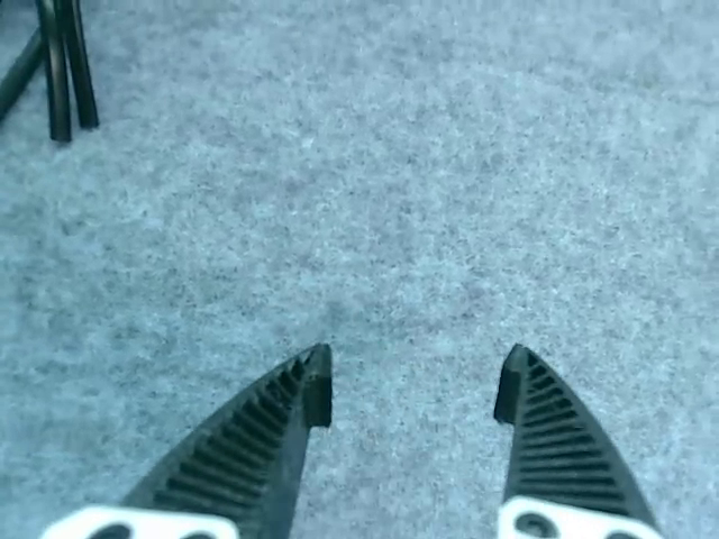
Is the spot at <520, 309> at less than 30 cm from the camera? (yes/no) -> yes
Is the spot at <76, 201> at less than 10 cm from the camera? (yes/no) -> no
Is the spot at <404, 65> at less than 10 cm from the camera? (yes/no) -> no
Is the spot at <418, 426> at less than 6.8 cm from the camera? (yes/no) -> no
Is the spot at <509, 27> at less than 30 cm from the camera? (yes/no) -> yes
